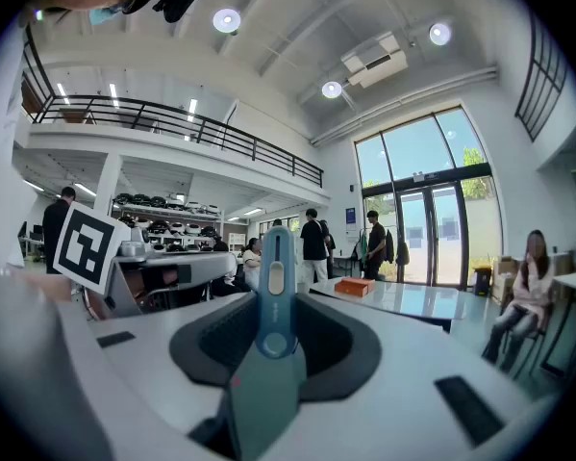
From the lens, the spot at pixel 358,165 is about 3.94 meters away.
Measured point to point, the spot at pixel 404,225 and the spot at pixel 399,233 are 0.23 meters apart.
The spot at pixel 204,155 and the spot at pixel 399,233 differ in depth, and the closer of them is the spot at pixel 204,155.
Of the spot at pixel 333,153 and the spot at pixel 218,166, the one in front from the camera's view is the spot at pixel 218,166.
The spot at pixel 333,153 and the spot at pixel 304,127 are 1.30 meters apart.
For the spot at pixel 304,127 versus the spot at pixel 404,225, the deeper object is the spot at pixel 304,127.
